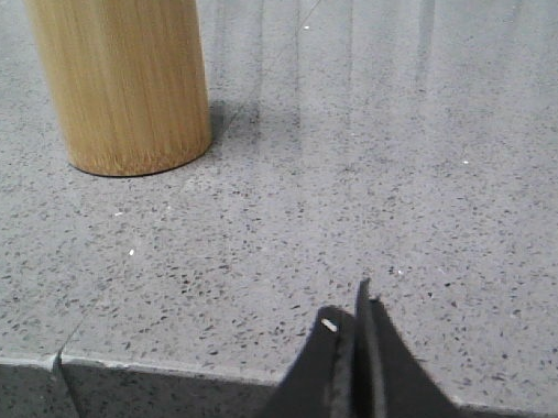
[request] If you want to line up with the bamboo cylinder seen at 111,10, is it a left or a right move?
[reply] left
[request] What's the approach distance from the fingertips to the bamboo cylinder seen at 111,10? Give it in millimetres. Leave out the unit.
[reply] 161
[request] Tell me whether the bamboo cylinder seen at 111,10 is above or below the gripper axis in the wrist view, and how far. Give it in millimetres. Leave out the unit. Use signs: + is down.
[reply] -64
